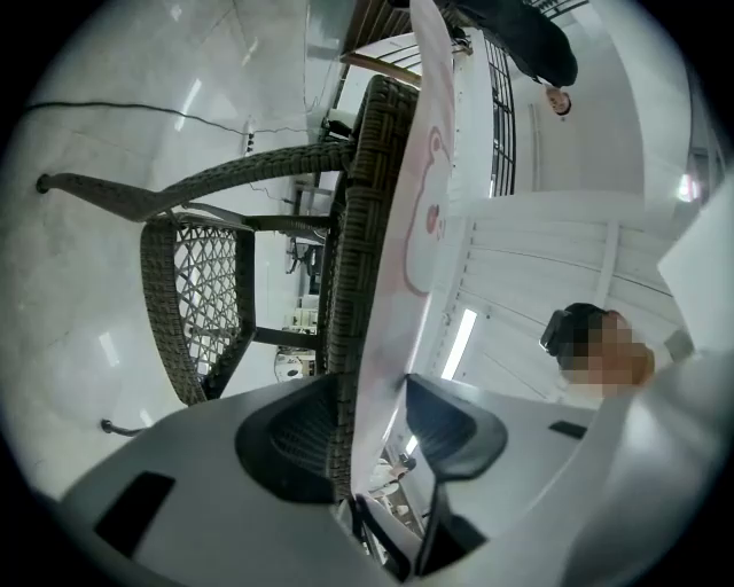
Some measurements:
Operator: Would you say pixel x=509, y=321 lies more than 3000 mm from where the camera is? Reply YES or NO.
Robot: NO
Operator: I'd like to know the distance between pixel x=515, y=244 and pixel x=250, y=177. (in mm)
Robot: roughly 2724 mm
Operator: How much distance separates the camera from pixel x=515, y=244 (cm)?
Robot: roughly 184.3 cm
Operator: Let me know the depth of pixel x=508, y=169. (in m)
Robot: roughly 2.418 m
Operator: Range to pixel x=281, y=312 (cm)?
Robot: roughly 283.3 cm
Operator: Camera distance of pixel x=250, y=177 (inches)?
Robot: roughly 4.8 in
